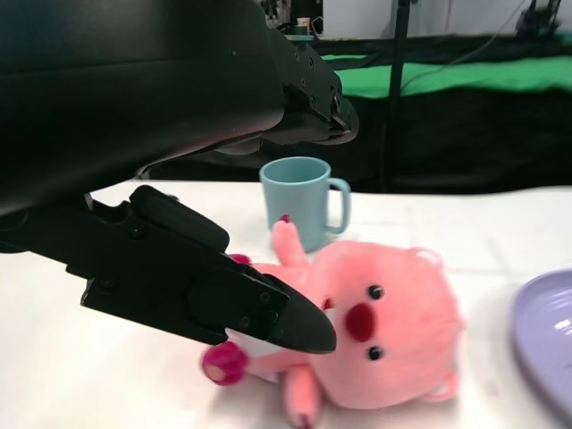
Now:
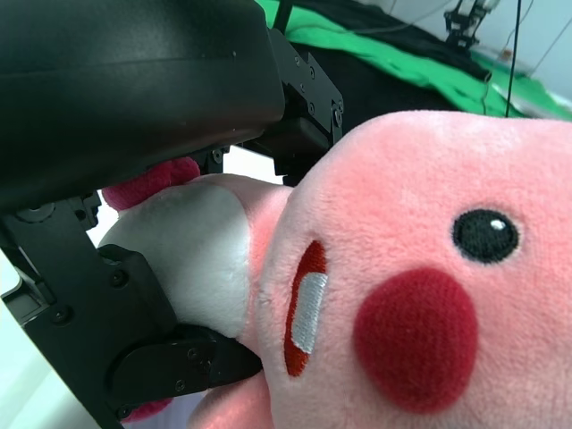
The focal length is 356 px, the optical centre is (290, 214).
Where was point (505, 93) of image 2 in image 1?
out of view
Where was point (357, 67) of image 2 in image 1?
[473, 95]
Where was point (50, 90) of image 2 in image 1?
on the gripper
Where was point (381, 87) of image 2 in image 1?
[501, 103]
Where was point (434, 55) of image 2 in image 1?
[529, 54]
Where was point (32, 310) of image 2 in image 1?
on the gripper
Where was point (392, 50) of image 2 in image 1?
[495, 67]
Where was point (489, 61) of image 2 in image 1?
out of view
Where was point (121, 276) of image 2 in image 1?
on the gripper
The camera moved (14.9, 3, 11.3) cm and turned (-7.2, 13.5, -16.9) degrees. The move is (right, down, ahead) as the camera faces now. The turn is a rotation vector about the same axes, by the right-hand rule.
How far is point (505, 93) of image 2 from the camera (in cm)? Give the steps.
In image 1: out of view, so can't triangulate
Depth by eye ≈ 82.6 cm
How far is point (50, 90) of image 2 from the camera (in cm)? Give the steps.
In image 1: it moves with the camera, so can't triangulate
Depth by eye ≈ 5.2 cm
